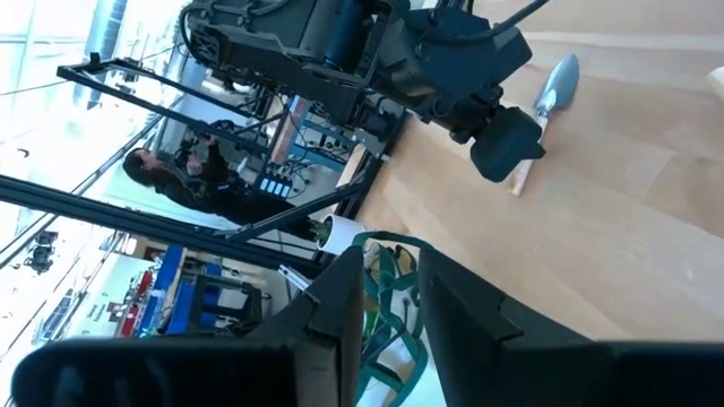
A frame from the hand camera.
- The blade length?
- around 7.0cm
